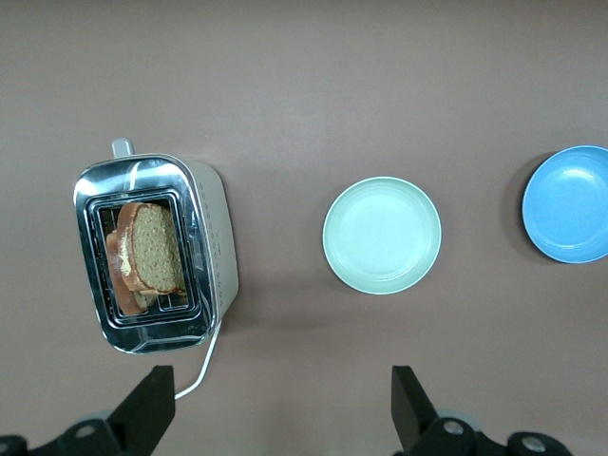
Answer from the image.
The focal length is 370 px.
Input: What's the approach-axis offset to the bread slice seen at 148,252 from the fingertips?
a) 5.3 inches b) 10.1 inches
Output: b
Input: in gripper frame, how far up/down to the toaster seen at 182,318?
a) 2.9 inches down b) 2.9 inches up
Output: a
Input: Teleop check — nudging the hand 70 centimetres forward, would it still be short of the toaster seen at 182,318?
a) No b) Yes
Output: a
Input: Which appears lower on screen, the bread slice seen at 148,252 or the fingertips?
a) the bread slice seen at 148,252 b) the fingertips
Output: b
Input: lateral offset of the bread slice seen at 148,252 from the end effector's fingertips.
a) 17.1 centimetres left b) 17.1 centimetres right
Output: a
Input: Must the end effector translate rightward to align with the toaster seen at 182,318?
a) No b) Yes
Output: a
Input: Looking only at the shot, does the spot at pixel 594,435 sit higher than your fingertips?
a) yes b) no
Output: b
